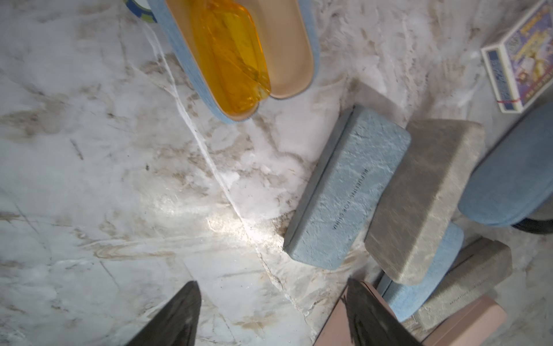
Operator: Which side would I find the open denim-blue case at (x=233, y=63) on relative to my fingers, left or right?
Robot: Left.
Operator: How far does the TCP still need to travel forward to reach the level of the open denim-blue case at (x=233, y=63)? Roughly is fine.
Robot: Roughly 122 millimeters.
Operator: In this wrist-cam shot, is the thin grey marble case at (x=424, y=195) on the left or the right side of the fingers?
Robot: Right.
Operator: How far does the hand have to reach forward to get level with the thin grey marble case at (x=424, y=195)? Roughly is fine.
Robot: Roughly 103 millimeters.
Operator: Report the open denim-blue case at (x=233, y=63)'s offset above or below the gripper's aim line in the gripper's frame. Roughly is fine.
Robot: Up: 95 millimeters.
